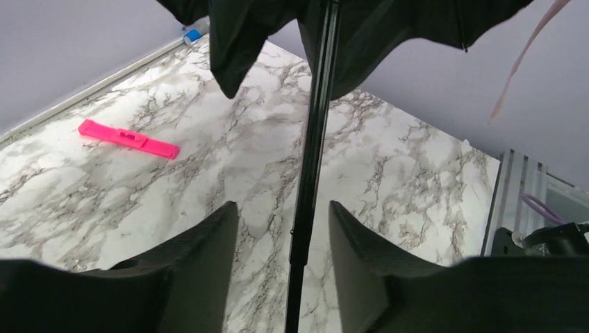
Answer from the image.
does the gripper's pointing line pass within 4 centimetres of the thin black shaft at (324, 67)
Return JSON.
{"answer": false}

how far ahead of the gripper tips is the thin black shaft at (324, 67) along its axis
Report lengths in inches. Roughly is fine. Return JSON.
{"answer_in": 1}

